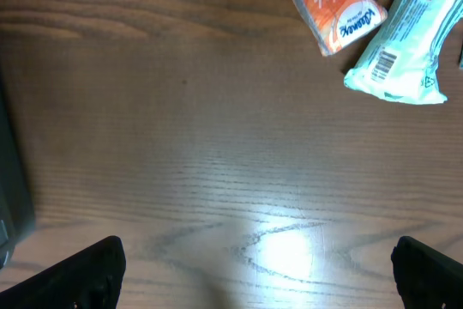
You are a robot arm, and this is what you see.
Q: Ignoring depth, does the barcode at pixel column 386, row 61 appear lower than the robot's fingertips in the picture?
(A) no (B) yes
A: A
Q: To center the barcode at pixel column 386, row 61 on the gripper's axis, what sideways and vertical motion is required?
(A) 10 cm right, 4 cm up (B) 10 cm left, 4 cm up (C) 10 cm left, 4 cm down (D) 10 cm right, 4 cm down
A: A
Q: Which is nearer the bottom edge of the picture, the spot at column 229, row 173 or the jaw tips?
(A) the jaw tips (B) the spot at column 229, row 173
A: A
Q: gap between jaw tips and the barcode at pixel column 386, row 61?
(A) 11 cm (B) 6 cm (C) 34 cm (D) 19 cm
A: D
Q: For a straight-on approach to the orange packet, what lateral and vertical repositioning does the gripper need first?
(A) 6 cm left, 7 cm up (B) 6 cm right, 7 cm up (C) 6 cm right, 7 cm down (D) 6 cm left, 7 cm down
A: B
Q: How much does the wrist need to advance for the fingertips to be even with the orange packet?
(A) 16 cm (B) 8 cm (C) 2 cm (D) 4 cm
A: A
